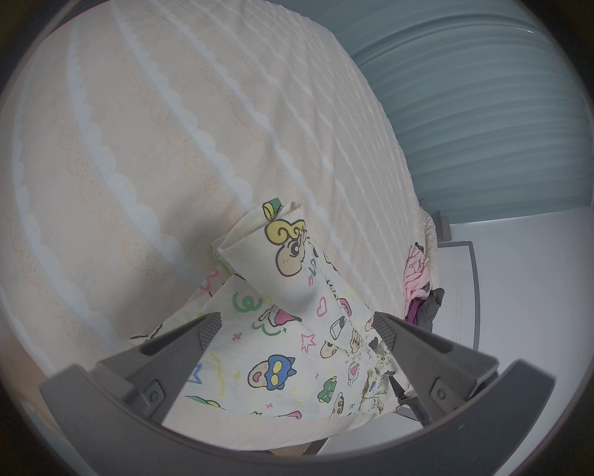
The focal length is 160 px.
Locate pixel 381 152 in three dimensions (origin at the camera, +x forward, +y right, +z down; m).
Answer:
(0.479, 0.298, -0.301)

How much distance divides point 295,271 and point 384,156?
0.593 meters

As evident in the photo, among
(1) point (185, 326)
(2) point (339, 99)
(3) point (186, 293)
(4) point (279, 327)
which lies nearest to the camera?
(1) point (185, 326)

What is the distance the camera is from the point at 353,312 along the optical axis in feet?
0.793

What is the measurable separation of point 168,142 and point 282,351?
212 millimetres

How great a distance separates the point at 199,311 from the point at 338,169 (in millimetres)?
273

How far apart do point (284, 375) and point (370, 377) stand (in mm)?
282

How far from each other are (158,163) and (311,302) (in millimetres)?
169

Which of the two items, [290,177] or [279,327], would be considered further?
[290,177]

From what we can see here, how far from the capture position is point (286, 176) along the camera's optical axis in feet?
0.581

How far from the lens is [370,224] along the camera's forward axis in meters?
0.326

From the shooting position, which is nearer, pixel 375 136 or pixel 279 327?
pixel 279 327

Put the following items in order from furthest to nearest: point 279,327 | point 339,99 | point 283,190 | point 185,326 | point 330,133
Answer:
1. point 339,99
2. point 330,133
3. point 283,190
4. point 279,327
5. point 185,326

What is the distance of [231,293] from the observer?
106 millimetres

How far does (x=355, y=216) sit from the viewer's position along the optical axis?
27.9 cm

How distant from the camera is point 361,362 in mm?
247

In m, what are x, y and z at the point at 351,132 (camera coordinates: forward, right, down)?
(0.327, 0.132, -0.251)

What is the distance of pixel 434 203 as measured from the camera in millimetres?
1335

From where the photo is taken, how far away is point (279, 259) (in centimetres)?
11.0

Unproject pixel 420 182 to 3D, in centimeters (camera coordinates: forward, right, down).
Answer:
(120.6, 115.1, -51.6)

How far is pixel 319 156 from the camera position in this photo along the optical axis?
225mm

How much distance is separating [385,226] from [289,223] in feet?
1.245

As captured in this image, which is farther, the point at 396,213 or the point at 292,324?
the point at 396,213
